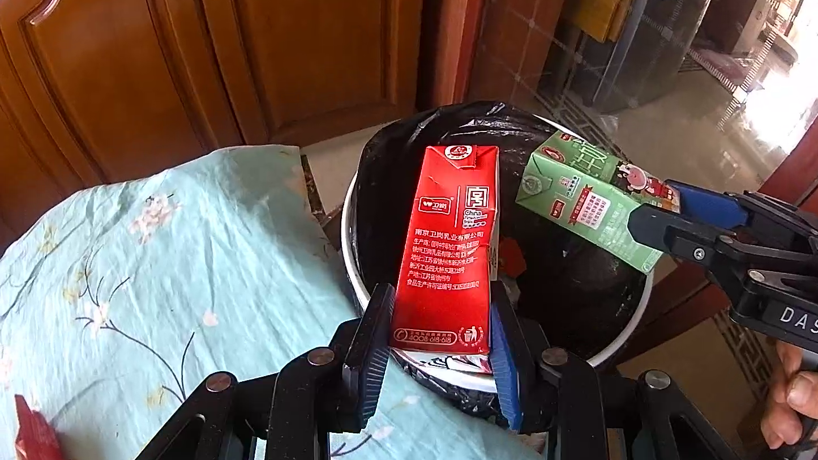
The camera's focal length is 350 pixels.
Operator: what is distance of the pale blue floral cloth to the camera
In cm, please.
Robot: 18
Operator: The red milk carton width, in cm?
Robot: 3
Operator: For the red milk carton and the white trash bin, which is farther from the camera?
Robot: white trash bin
